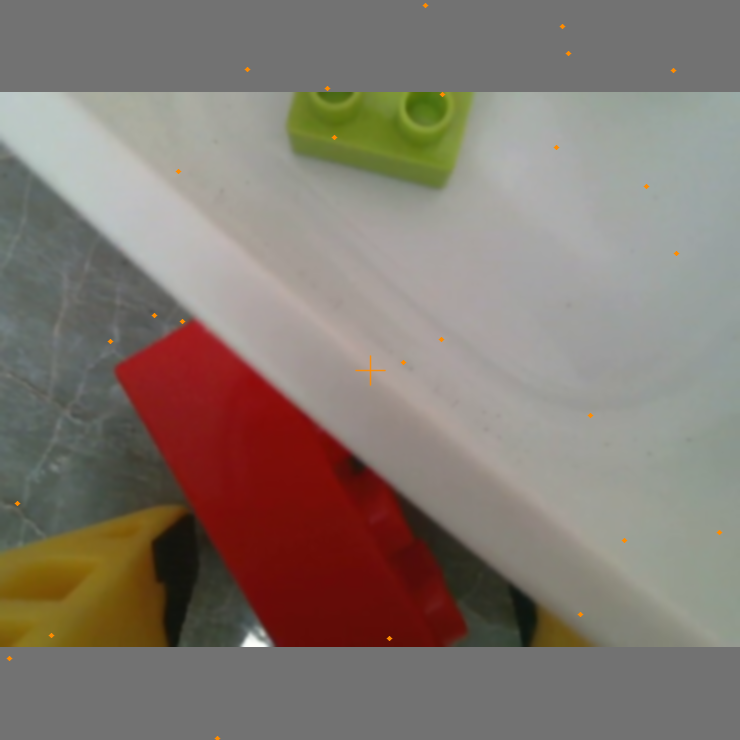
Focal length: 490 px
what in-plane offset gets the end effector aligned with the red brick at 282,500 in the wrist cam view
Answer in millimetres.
left 9 and up 25

